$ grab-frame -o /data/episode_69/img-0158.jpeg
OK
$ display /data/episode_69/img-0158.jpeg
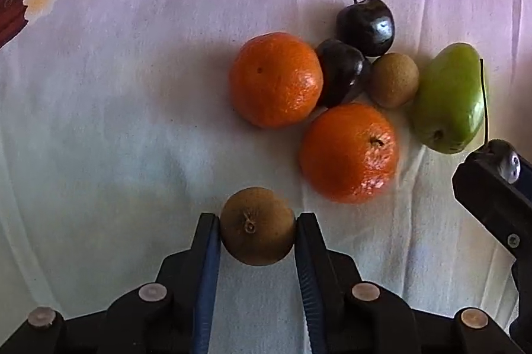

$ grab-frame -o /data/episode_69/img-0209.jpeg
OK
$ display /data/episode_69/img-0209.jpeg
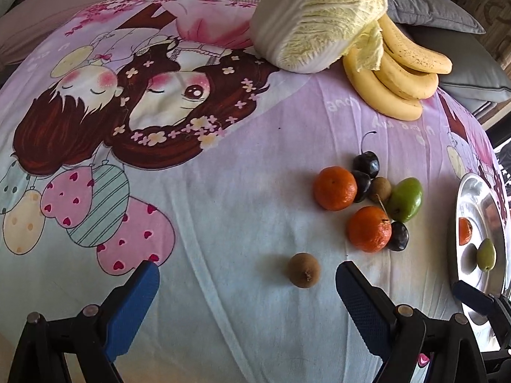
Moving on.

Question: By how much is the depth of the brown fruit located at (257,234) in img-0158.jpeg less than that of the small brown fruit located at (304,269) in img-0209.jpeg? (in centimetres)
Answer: 4.4 centimetres

